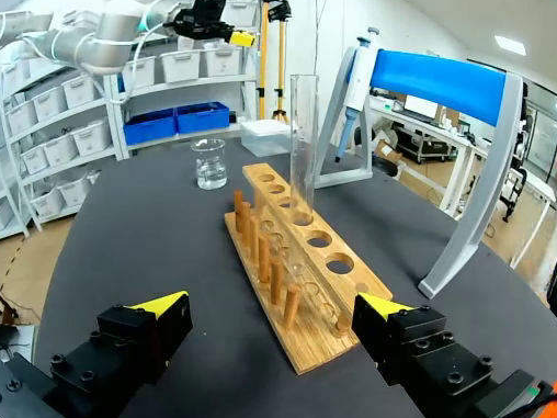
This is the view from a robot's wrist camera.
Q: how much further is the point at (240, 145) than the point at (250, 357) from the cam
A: ~18.6 inches
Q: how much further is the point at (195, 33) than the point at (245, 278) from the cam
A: ~3.2 inches
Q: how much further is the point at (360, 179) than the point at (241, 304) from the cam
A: ~9.8 inches
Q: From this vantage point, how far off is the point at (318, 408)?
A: ~5.3 inches
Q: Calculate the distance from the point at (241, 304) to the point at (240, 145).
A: ~20.3 inches
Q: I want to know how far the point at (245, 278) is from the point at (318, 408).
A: ~6.5 inches
